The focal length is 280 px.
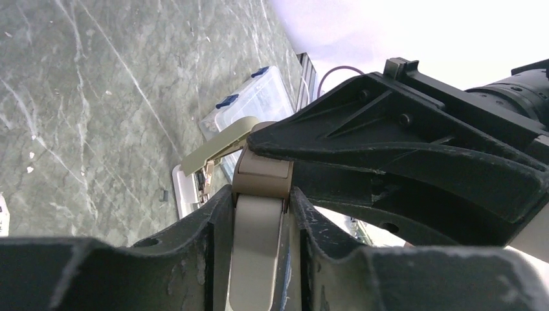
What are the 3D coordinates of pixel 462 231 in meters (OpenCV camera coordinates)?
(0.092, 0.036, 0.135)

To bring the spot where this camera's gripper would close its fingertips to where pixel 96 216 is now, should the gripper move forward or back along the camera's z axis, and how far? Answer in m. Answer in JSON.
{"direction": "forward", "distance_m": 0.087}

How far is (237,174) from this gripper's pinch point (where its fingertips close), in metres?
0.02

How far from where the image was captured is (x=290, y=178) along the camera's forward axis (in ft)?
0.43

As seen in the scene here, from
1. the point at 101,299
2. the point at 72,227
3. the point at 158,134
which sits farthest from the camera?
the point at 158,134

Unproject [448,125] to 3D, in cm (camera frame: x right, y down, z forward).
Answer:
(7.9, -1.4, 12.5)

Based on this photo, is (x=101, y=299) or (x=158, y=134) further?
(x=158, y=134)

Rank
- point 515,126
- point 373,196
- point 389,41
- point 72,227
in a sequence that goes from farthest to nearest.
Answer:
point 389,41 > point 72,227 > point 373,196 > point 515,126

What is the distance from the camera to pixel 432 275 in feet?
0.10

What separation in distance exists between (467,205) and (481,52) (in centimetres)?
74.4

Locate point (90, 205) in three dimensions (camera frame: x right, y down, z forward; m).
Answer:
(-0.155, 0.041, 0.233)

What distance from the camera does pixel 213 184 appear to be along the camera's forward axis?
37.4cm

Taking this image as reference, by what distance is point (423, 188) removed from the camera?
151 mm

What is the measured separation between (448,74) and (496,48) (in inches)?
4.35

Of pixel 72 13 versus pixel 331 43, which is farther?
pixel 331 43

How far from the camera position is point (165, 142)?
12.25 inches

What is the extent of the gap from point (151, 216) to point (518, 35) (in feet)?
2.76

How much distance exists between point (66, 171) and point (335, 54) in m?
0.70

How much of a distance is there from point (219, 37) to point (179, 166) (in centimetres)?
22.3

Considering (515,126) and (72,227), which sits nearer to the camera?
(515,126)

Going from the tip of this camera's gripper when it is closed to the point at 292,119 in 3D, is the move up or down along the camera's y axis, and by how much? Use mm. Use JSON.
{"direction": "up", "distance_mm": 38}

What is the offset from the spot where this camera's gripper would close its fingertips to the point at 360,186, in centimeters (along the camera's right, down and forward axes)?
(5.4, -0.1, 0.6)

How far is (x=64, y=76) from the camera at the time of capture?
22.7cm

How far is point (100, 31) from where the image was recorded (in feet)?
0.85

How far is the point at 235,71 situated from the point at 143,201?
262mm

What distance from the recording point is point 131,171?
0.887 feet

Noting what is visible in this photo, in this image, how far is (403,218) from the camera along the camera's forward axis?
142mm
